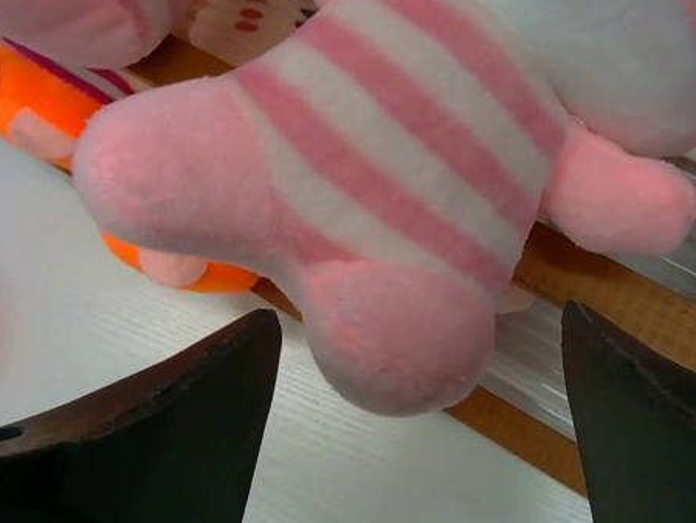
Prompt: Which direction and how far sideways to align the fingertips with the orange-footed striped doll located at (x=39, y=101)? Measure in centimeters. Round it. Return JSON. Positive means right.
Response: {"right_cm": -20}

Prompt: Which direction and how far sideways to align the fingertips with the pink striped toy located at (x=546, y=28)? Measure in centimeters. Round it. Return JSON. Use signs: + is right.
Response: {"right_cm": 3}

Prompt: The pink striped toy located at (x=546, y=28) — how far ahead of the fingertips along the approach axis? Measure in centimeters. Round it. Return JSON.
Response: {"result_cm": 5}

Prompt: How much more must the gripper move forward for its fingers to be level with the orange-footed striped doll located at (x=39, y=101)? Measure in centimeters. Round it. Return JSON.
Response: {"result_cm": 17}

